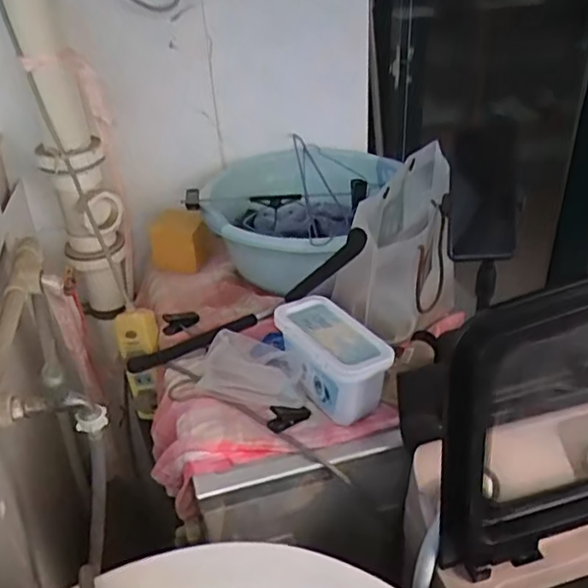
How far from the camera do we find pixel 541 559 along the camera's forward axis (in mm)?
672

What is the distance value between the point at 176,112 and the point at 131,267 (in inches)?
11.98

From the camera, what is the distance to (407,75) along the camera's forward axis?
4.971ft

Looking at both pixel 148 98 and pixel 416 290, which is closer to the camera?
pixel 416 290

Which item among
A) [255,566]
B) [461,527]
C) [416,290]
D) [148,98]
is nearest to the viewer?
[255,566]

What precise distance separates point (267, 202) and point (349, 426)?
1.392 ft

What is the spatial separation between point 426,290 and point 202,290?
37.8cm

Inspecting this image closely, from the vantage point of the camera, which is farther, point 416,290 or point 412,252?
point 416,290

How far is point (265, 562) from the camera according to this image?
0.585 meters

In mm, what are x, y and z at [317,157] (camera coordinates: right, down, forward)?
(44, -257, 1145)

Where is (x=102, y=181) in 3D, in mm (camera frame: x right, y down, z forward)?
(-335, -197, 1067)

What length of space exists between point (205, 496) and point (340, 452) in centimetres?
16.5

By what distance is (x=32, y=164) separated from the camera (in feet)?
3.486

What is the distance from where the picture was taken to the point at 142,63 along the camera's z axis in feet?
3.472

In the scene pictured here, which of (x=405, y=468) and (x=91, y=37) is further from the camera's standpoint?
(x=91, y=37)

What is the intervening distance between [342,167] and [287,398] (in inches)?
20.50

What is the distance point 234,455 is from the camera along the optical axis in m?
0.728

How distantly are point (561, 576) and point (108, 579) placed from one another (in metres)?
0.482

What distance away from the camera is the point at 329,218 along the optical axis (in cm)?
117.0

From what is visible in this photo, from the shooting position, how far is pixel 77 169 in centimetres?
99.8

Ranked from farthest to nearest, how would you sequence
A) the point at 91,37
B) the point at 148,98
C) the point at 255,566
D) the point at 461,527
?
the point at 148,98
the point at 91,37
the point at 461,527
the point at 255,566

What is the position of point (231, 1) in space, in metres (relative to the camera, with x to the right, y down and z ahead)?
(-0.118, -0.548, 1.138)

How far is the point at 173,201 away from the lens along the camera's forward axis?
1.174 metres
